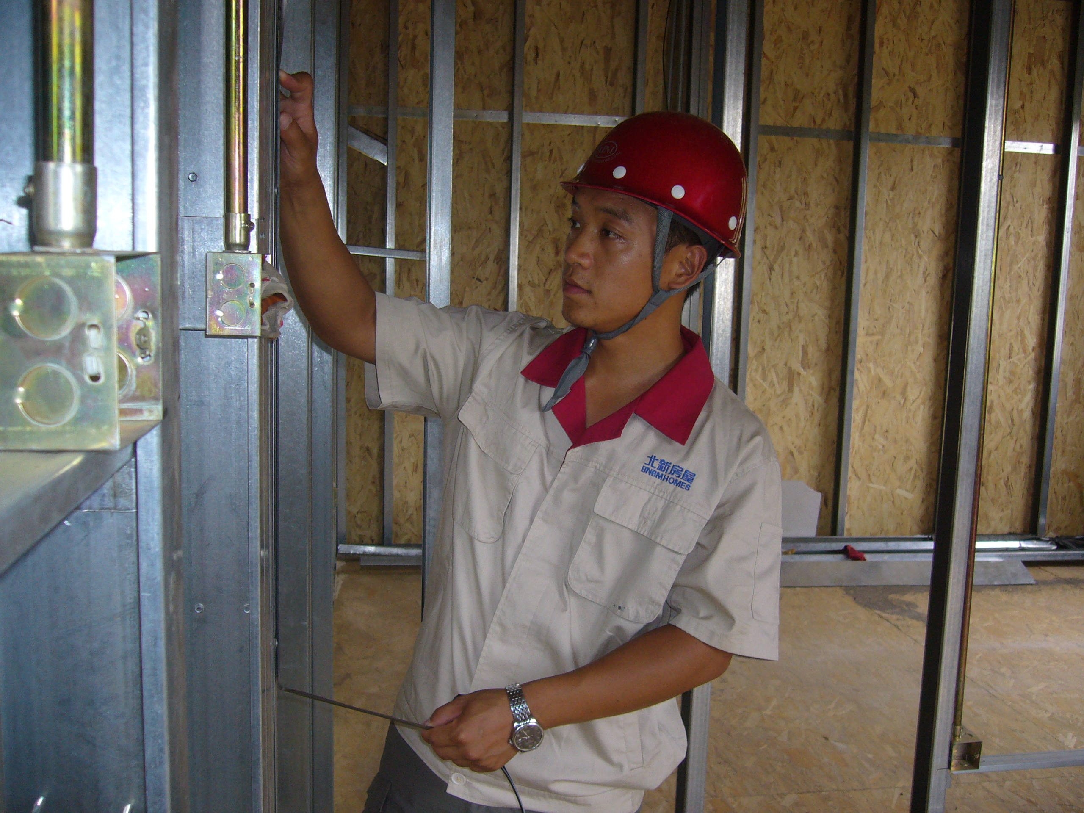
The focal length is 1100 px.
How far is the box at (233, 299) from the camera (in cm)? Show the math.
Edges: (233, 252), (232, 335)
Real size ≈ 8.0 cm
Size in pixels = √((233 - 232)² + (335 - 252)²) = 83 px
Depth = focal length · real size / size in pixels = 1100 · 8.0 / 83 = 106.0 cm
